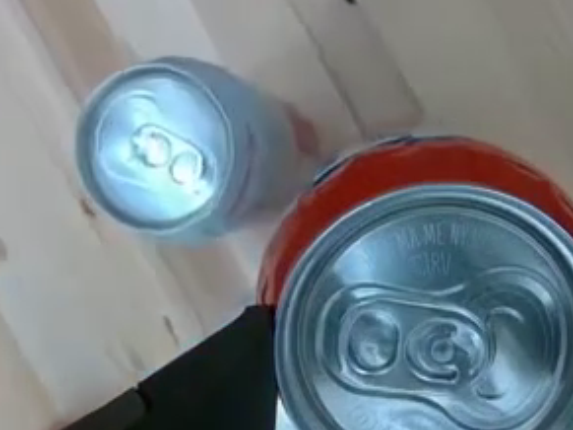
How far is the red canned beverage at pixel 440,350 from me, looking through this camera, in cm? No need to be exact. I'd say 10 cm.
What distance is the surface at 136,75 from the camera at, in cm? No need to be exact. Maybe 23 cm.
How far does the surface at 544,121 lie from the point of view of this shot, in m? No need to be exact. Somewhere near 0.27 m.
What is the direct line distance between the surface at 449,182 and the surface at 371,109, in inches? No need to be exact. Around 9 in, point to point.
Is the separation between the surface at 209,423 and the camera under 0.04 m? No
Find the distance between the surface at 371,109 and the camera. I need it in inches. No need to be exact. I'd say 13 in.
